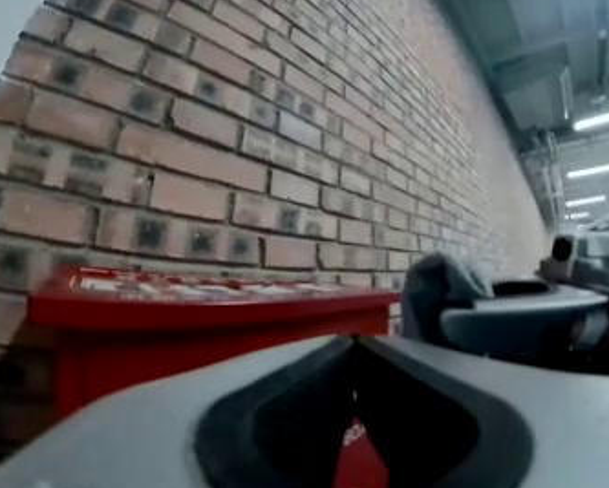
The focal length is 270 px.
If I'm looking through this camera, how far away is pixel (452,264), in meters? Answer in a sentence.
Pixel (452,264) sits 0.131 meters from the camera.
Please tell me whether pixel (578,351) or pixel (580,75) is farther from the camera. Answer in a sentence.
Comparing pixel (580,75) and pixel (578,351), the more distant object is pixel (580,75).
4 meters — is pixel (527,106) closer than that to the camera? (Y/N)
Y
